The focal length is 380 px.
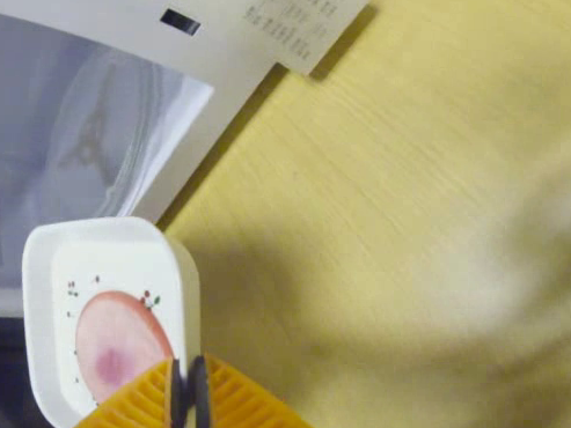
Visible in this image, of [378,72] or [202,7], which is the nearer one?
[202,7]

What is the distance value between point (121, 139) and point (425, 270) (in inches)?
10.53

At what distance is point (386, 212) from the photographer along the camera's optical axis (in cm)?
20.5

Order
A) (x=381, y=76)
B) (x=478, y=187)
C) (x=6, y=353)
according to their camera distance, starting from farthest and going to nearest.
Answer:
(x=6, y=353) > (x=381, y=76) > (x=478, y=187)

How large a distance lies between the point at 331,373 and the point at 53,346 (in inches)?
7.62

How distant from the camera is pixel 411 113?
20.0 cm

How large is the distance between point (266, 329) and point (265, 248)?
0.063 m

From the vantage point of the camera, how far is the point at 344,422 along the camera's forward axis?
193 millimetres

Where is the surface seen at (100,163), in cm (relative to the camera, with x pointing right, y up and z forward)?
(-17.4, 5.6, 31.8)

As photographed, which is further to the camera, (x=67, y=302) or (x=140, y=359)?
(x=67, y=302)

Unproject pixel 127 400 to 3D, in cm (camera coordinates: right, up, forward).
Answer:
(-4.7, -7.1, 9.9)

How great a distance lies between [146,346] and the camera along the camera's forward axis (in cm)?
16.2

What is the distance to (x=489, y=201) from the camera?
0.169 meters

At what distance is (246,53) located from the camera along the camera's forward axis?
0.709 feet

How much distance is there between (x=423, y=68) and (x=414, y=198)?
8.6cm

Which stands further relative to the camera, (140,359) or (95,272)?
(95,272)

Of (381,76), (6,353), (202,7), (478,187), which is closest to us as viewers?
(202,7)

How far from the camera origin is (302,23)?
0.182m

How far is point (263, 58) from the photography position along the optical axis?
225 mm

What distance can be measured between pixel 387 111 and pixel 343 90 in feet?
0.119

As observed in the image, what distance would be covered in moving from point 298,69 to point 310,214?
0.331 ft

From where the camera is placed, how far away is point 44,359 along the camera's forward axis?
0.673 feet

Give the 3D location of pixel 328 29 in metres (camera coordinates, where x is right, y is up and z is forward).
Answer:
(0.033, 0.121, 0.195)
